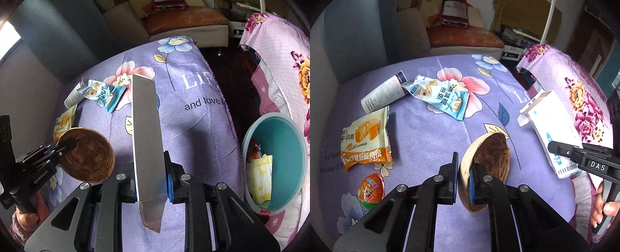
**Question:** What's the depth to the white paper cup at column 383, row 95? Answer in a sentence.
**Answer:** The camera sees the white paper cup at column 383, row 95 at a depth of 19.2 centimeters.

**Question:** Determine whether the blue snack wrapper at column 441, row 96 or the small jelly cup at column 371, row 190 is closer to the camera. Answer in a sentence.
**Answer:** From the camera's viewpoint, the closer of the blue snack wrapper at column 441, row 96 and the small jelly cup at column 371, row 190 is the small jelly cup.

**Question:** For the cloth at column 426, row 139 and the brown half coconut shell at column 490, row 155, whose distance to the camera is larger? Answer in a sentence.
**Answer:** Between the brown half coconut shell at column 490, row 155 and the cloth at column 426, row 139, the one that lies farther from the camera is the cloth.

